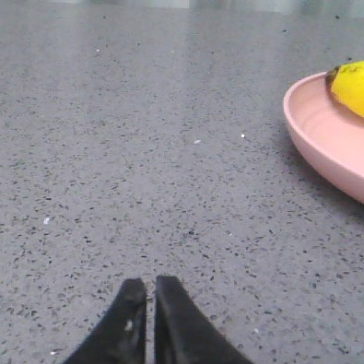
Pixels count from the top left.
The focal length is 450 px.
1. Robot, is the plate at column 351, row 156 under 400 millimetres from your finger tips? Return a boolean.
True
